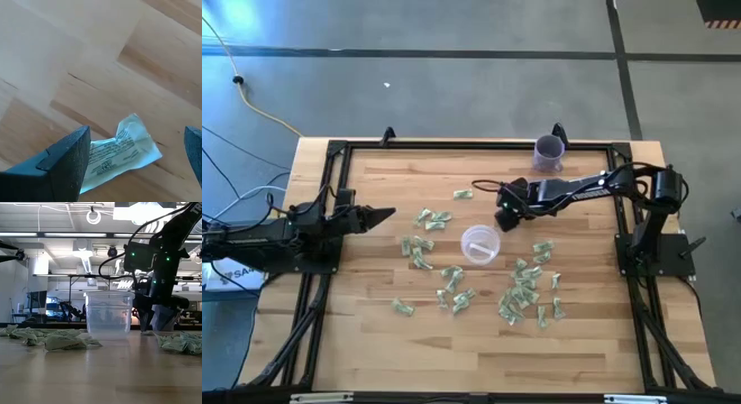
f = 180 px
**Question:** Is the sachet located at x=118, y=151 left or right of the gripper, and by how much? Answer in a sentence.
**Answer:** The left/right displacement of the sachet located at x=118, y=151 relative to the tool tip is 1.3 cm to the left.

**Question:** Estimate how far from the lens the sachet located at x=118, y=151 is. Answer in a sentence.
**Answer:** Looking through the camera, the sachet located at x=118, y=151 is about 11.8 cm away.

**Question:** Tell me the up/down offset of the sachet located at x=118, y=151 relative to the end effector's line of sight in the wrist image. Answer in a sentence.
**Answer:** Seen from the wrist camera, the sachet located at x=118, y=151 sits off the gripper axis vertically, at 1.6 cm down.

